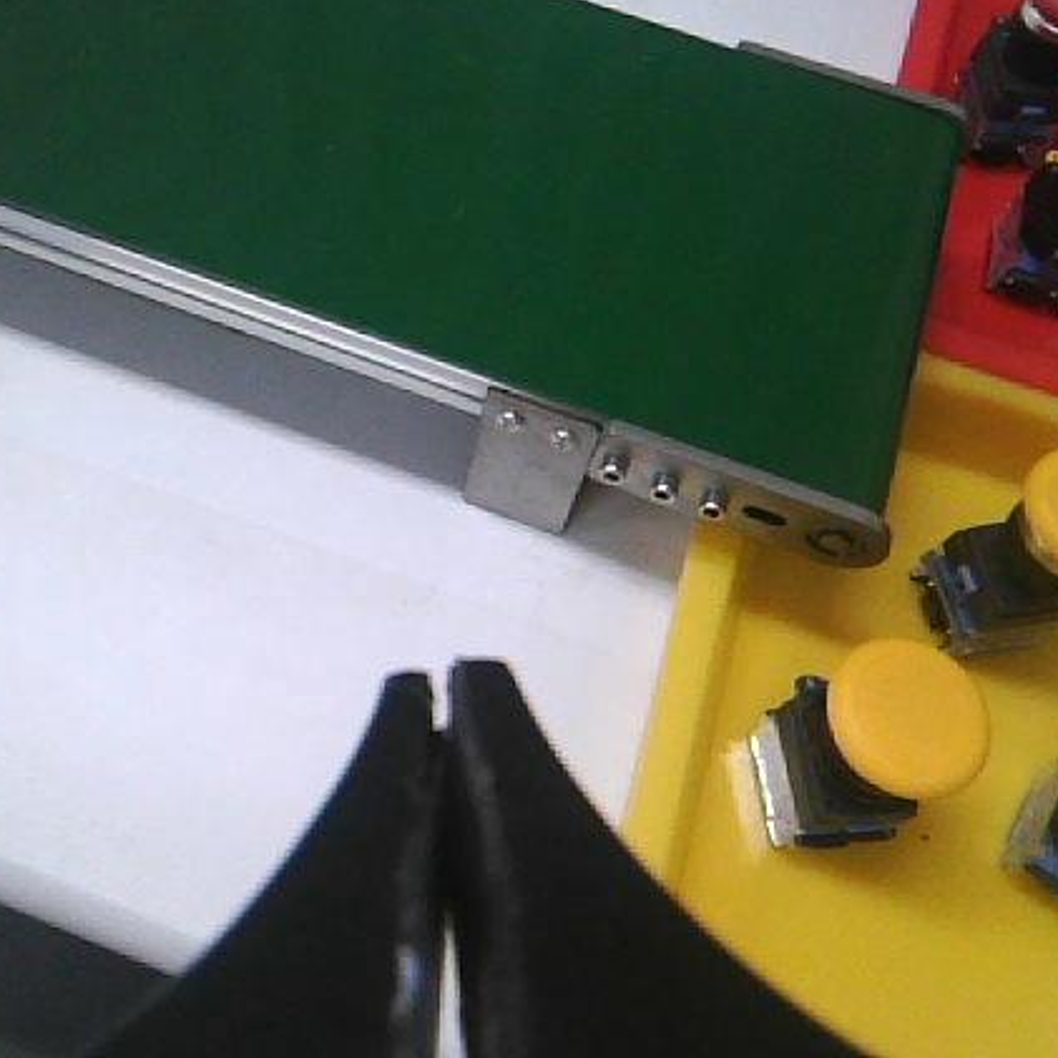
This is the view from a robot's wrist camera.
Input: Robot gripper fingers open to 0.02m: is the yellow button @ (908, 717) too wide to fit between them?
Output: Yes
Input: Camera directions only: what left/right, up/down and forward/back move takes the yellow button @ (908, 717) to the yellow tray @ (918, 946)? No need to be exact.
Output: Right 0.02m, down 0.07m and forward 0.05m
